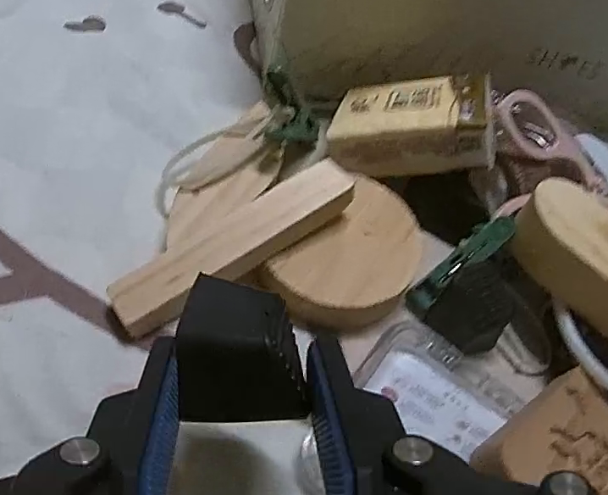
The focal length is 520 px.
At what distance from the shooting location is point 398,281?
0.19 metres

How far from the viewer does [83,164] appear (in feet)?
0.69

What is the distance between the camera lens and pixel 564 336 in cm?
18.6

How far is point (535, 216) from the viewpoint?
0.19 meters

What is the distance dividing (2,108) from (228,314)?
0.585 ft

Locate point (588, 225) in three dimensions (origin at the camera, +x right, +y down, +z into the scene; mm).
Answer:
(116, -8, 188)

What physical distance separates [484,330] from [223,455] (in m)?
0.10

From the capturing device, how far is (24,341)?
0.507 feet

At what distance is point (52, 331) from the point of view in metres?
0.16

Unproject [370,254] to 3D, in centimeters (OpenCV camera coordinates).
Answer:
(2.5, 0.3, 19.8)

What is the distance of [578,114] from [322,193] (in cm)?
24.0

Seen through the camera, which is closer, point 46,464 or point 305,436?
point 46,464

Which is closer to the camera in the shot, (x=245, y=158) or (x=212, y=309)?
(x=212, y=309)

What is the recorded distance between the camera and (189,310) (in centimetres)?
11.6

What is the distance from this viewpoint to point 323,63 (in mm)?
264

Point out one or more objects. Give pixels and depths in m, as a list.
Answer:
- round wooden disc (352, 256): 0.196 m
- wooden bar (234, 239): 0.179 m
- oval wooden box (606, 264): 0.177 m
- open white shoe box (450, 14): 0.244 m
- carved wooden block (568, 442): 0.154 m
- yellow packet (407, 133): 0.214 m

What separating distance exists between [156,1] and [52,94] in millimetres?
117

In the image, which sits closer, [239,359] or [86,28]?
[239,359]
